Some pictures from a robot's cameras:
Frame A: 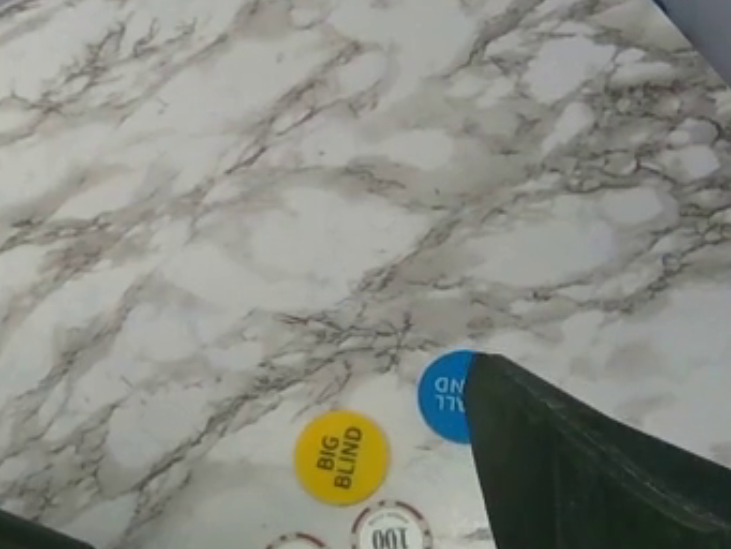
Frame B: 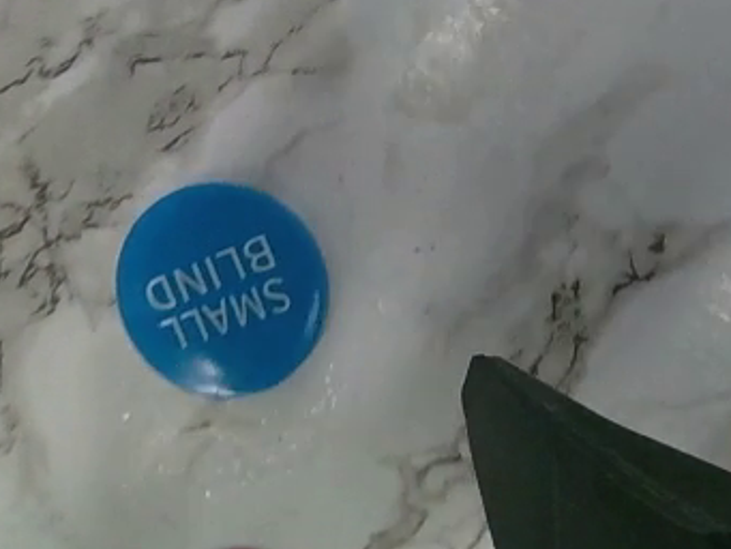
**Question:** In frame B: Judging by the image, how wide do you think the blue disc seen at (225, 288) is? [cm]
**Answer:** That'd be about 5.0 cm.

